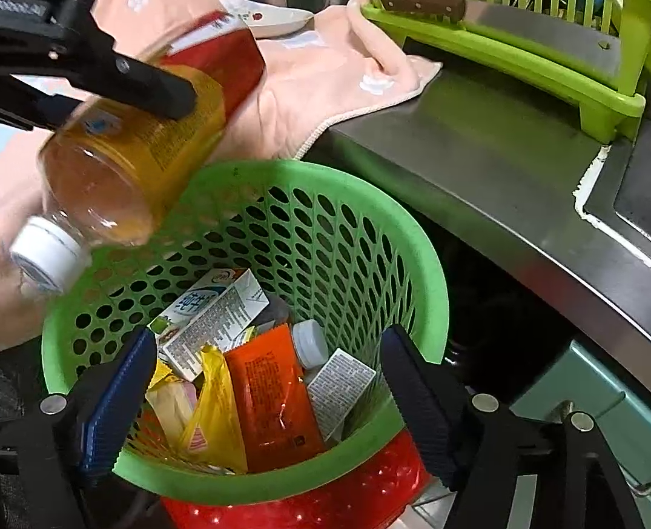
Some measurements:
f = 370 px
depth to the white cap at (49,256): 106 mm
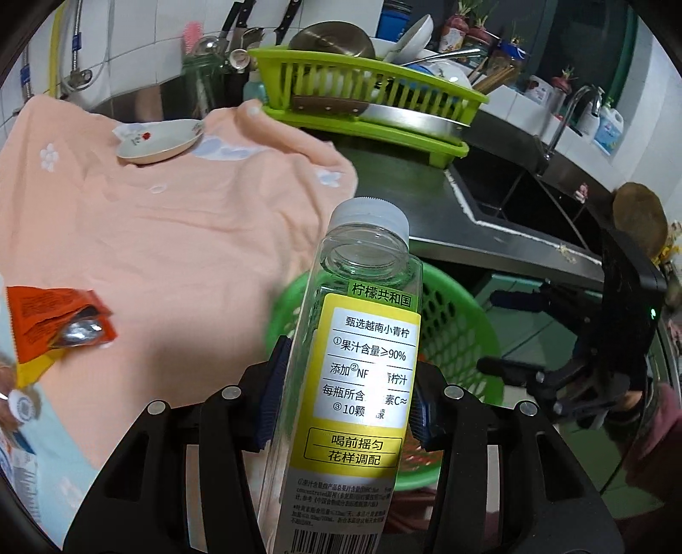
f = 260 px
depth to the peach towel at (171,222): 253 mm
